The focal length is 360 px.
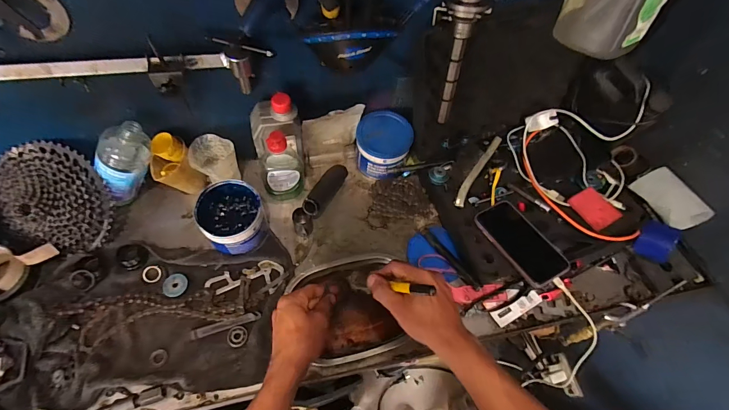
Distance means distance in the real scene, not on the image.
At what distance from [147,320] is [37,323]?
0.139 metres

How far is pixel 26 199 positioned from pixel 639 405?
4.080ft

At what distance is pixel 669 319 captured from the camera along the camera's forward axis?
0.740 metres

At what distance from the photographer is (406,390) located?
4.196 ft

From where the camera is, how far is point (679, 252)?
0.637 metres

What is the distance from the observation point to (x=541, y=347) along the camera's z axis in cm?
105.9

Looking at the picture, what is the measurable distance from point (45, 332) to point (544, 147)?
2.912 ft

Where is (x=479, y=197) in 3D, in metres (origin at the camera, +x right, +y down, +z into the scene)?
(0.214, -0.013, 0.669)

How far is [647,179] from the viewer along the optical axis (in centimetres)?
64.3

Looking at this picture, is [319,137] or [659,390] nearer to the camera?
[319,137]

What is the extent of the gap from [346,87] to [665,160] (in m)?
0.621

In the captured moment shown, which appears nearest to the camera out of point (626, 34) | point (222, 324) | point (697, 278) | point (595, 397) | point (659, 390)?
point (626, 34)

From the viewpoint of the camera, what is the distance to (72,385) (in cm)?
49.8

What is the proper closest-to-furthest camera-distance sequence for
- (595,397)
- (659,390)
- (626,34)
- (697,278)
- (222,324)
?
(626,34), (222,324), (697,278), (659,390), (595,397)

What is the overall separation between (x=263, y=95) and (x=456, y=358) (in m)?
0.478

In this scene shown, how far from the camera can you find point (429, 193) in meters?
0.703

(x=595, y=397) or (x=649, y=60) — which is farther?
(x=595, y=397)

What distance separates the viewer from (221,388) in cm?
51.1

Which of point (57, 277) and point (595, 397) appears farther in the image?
point (595, 397)

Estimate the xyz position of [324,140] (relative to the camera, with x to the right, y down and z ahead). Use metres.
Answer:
(-0.075, -0.123, 0.682)

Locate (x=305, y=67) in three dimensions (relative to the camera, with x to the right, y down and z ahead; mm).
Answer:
(-92, -214, 557)

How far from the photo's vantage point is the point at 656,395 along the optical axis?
77.3 cm

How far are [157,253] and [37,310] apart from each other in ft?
0.547
